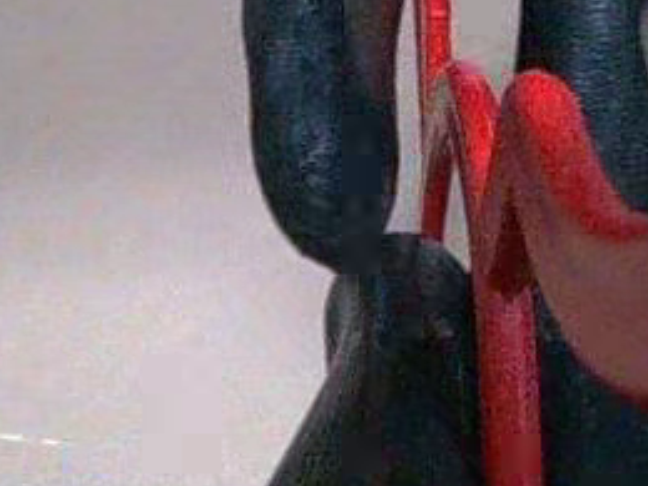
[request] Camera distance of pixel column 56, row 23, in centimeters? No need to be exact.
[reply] 95 cm from the camera.
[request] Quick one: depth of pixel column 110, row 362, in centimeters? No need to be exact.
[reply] I'd estimate 87 cm.
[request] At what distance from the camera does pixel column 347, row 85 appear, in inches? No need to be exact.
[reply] I'd estimate 4 in.
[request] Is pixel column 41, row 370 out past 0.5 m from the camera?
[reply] yes
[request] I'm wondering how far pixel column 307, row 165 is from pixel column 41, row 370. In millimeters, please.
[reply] They're about 823 mm apart.
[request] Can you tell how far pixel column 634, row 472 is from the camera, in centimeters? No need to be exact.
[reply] I'd estimate 6 cm.
